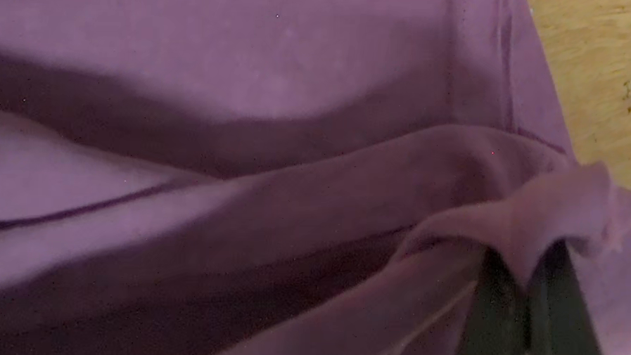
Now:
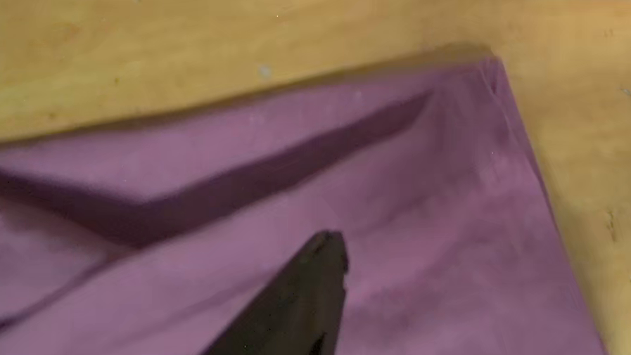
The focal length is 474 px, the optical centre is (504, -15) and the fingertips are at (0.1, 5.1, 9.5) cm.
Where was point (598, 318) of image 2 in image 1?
[614, 188]
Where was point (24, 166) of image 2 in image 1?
out of view
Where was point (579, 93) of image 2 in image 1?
out of view
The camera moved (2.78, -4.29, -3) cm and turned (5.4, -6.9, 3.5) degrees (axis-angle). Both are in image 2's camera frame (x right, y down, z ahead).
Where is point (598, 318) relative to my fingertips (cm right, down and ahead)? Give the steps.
Same point in image 1: (614, 188)
Lens distortion: small
Without the rotation = (614, 188) rotated by (-5.4, 6.9, -3.5) degrees = (698, 243)
Parallax in x = 698 - 598 = 100 px
Pixels from centre = 698 - 504 = 194 px
Depth = (focal length × move right - pixels from centre × move ahead) / parallax = (474 × 2.78 - 194 × (-3)) / 100 = (1317.72 - (-582)) / 100 = 1899.72 / 100 = 19.0 cm
Right of the camera ≈ 3.8 cm
Down from the camera ≈ 12.5 cm
Offset = (right, down, depth) - fingertips = (3.8, 12.5, 19.0) - (0.1, 5.1, 9.5) = (3.7, 7.4, 9.5) cm
Would the fingertips close on that exact spot? no
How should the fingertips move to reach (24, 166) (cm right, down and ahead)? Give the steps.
Same point in image 1: out of view, so can't triangulate
Estimated depth ≈ 19.1 cm
Right of the camera ≈ -19.4 cm
Down from the camera ≈ 6.8 cm
Offset = (right, down, depth) - fingertips = (-19.4, 6.8, 19.1) - (0.1, 5.1, 9.5) = (-19.5, 1.7, 9.6) cm
Would the fingertips close on that exact spot? no
